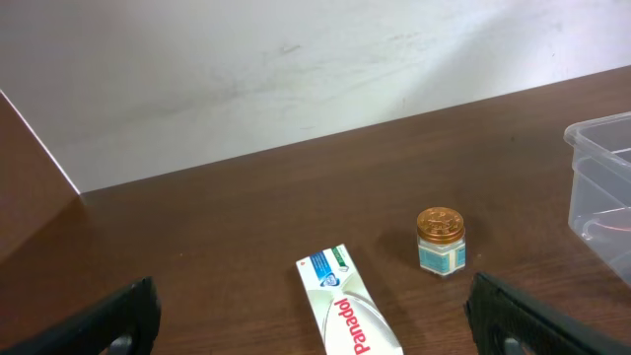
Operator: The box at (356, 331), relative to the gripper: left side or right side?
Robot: right
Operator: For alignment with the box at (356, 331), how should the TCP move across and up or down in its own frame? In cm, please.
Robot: right by 3.0 and down by 13.1
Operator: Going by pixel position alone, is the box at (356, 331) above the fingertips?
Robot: no
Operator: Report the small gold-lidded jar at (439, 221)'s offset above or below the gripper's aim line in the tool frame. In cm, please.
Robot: down by 8.3
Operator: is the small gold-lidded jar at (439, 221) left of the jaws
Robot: no
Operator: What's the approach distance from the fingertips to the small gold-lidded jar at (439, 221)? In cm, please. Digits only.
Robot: 16.2
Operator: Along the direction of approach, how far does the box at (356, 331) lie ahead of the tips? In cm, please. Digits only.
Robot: 9.0
